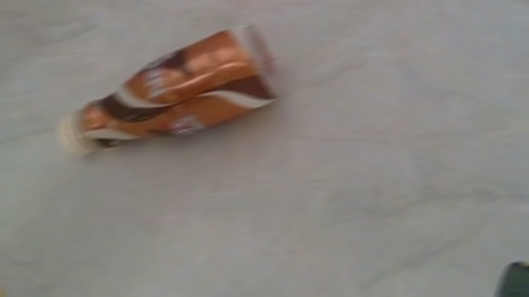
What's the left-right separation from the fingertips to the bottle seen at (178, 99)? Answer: 4.4 cm left
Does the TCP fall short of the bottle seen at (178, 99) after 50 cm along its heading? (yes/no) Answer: No
